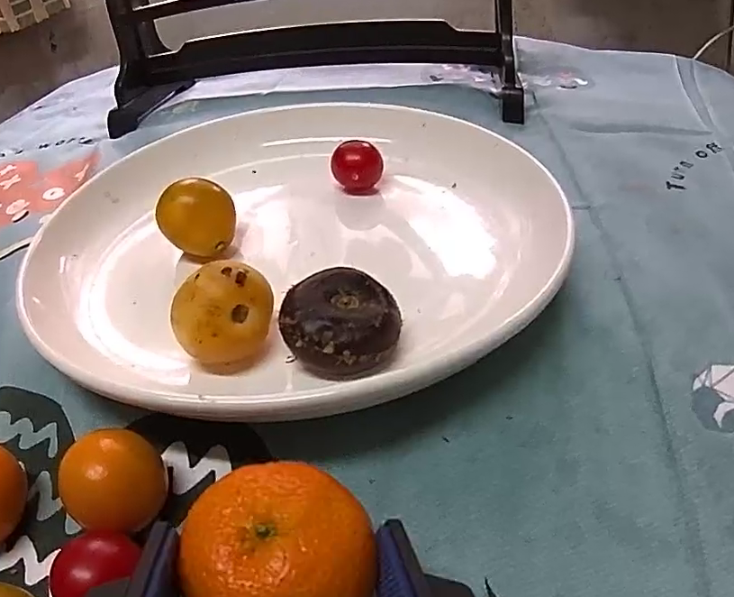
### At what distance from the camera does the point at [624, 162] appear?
Around 32.2 centimetres

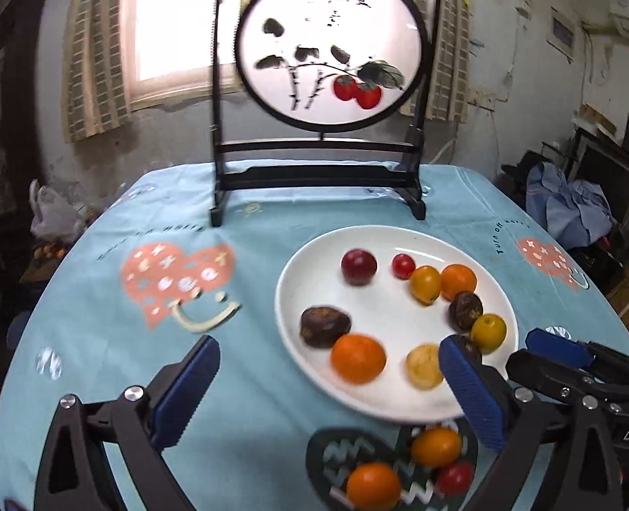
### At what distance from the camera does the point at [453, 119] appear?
Around 83.3 centimetres

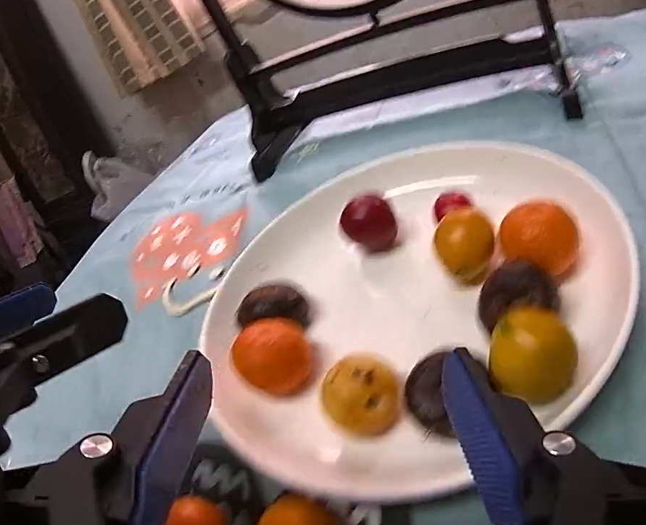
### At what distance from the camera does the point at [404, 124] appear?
Around 44.3 centimetres

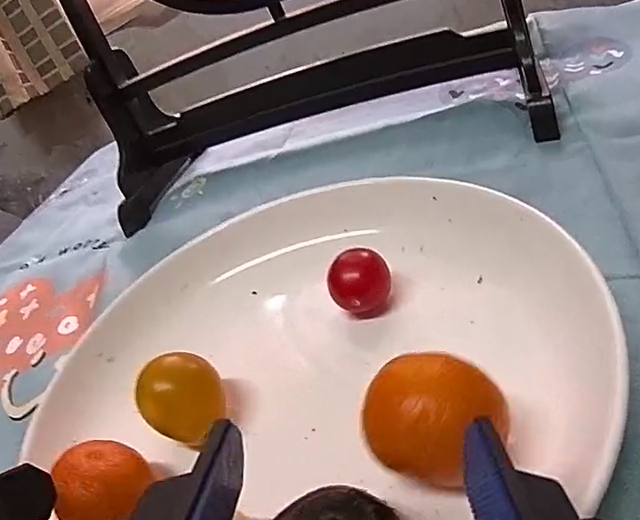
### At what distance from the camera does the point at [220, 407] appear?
Around 21.5 centimetres

